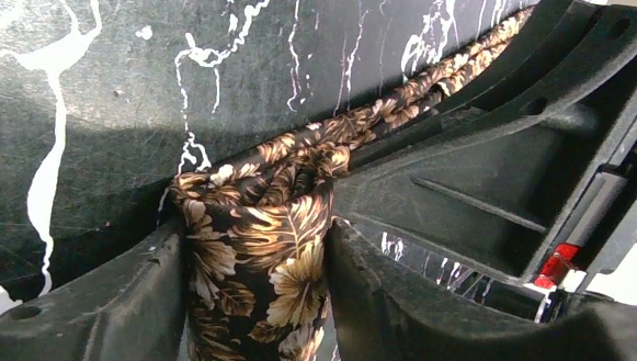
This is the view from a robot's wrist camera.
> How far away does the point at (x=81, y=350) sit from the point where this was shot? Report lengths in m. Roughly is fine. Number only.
0.06
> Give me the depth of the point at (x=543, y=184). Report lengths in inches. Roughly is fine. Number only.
7
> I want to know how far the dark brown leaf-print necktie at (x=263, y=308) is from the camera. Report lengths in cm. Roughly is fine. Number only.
12
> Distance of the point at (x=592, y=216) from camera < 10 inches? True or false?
True.
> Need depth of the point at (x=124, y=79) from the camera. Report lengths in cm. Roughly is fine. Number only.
12
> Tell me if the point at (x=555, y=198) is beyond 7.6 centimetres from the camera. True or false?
True.
